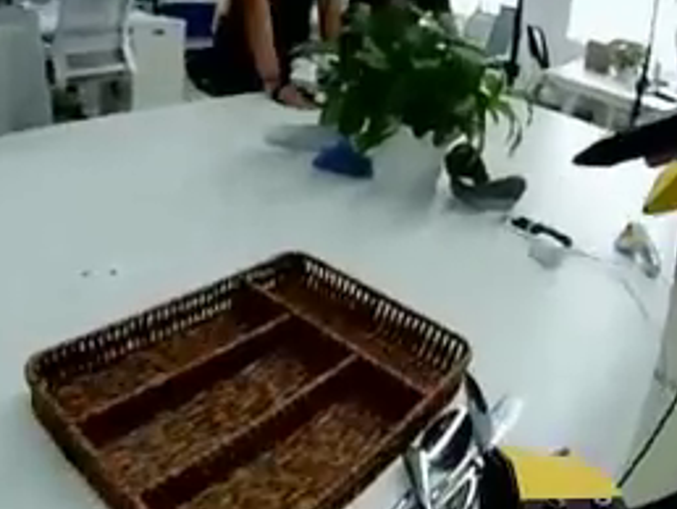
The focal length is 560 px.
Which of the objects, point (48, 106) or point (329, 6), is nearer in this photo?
point (48, 106)

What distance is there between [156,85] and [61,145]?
2.286 metres

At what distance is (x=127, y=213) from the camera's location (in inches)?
30.73

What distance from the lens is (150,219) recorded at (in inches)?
30.73

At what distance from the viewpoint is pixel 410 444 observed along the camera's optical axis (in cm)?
48.9

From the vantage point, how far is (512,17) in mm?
2129

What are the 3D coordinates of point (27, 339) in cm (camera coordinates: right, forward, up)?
(-31.3, 50.2, -9.7)

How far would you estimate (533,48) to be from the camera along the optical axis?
3.417 meters

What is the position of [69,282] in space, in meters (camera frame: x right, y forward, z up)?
(-0.319, 0.608, -0.039)

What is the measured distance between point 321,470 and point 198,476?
0.107 m

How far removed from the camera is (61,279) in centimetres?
60.9

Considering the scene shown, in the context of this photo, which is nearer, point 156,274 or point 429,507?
point 429,507

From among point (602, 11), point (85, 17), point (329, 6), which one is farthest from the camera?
point (602, 11)

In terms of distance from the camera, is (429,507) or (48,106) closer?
(429,507)

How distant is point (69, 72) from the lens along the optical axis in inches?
100.90

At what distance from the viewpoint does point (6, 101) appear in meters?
1.062

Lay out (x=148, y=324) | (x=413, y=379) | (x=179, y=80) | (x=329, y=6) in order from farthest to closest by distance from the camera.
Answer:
(x=179, y=80), (x=329, y=6), (x=413, y=379), (x=148, y=324)

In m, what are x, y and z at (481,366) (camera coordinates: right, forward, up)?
(0.167, 0.611, -0.127)

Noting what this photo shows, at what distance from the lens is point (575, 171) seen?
52.27 inches

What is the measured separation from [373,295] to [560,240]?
465 millimetres

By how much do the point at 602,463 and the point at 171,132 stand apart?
1027 mm

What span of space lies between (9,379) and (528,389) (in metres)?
0.538

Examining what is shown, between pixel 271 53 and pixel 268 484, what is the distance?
1.344 m
